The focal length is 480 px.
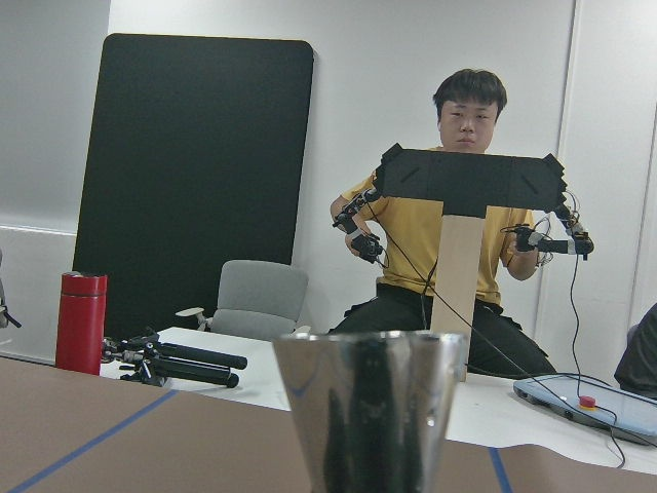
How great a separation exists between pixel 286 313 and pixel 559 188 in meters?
1.448

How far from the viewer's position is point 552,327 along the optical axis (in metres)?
2.351

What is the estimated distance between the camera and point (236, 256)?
8.006 feet

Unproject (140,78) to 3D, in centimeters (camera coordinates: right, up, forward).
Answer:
(-99.0, 89.4, 249.9)

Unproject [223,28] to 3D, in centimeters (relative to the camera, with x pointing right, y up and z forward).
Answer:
(-55.7, 116.4, 251.3)

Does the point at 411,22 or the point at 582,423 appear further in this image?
the point at 411,22

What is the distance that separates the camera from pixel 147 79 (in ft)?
8.183

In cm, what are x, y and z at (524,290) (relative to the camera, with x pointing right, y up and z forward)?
(96.6, -20.3, 236.4)

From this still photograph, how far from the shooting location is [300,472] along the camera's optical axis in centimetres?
45.6

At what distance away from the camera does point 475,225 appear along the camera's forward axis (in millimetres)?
1135

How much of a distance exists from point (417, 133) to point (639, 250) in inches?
47.14

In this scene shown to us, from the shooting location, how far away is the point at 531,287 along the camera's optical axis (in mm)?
2358

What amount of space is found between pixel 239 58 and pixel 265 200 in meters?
0.744

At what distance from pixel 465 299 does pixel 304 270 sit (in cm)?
143.9

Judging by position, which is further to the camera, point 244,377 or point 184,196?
point 184,196

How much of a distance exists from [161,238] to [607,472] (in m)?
2.313

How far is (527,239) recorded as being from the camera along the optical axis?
4.090 feet

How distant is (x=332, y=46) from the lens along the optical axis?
244.6cm

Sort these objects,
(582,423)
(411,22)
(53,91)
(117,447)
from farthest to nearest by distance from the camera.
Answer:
(53,91) → (411,22) → (582,423) → (117,447)

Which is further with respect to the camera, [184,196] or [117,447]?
[184,196]

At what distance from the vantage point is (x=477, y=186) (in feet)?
3.691

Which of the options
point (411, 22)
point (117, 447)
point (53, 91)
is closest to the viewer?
point (117, 447)

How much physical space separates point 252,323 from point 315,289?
1.420ft
